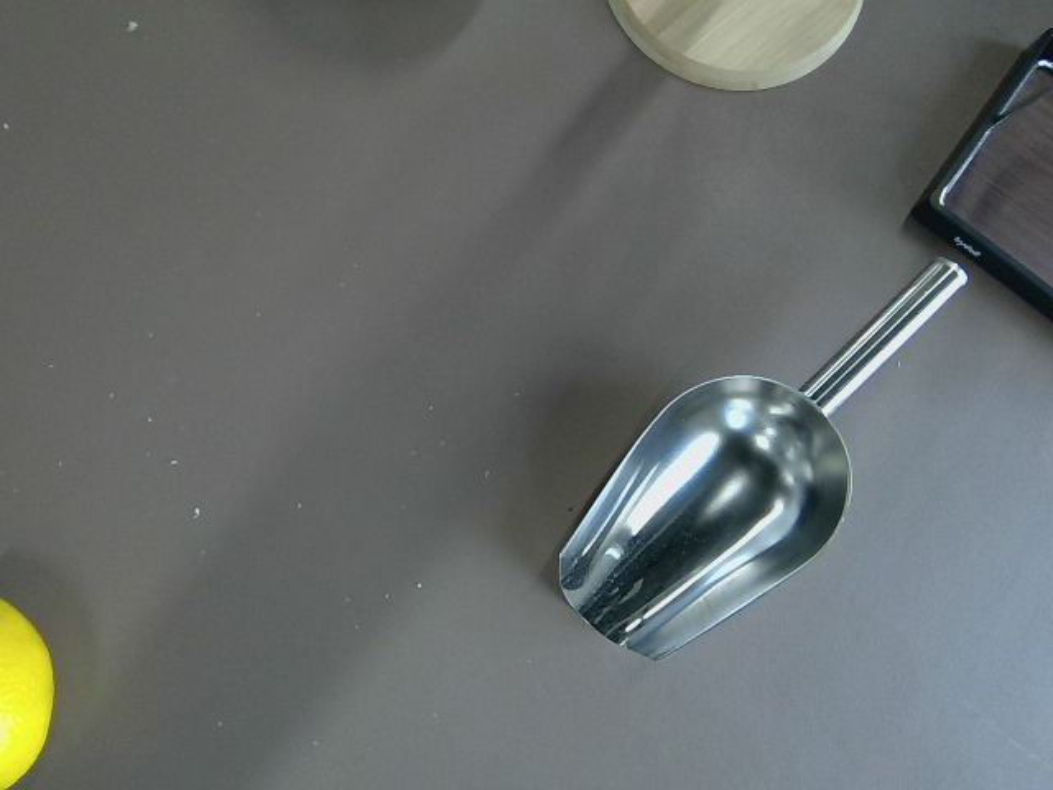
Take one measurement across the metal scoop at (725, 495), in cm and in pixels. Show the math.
Real size ≈ 23.8 cm
Opposite edges: (594, 627), (956, 265)
Size in pixels = √((956 − 594)² + (627 − 265)²) = 512 px
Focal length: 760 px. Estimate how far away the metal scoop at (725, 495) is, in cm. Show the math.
Depth = focal length × real size ÷ size in pixels = 760 × 23.8 ÷ 512 = 35.3 cm
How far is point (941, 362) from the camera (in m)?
0.404
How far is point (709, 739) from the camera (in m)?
0.371
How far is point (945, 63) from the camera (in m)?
0.428
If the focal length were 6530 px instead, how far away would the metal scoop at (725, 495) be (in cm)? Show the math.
Depth = focal length × real size ÷ size in pixels = 6530 × 23.8 ÷ 512 = 303.5 cm
